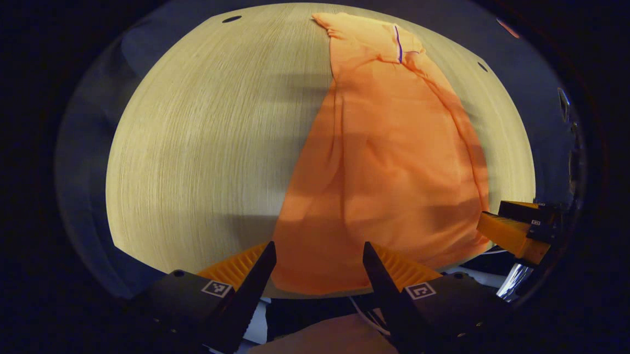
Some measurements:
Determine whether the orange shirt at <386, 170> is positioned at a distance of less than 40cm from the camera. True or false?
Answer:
true
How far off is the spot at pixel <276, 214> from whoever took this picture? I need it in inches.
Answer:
~7.0in
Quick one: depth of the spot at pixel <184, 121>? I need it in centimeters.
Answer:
~18.1cm
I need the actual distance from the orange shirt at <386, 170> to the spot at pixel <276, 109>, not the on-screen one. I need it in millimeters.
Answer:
~153mm
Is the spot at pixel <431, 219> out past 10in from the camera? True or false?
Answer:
false
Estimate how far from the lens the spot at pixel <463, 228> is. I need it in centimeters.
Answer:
~17.9cm
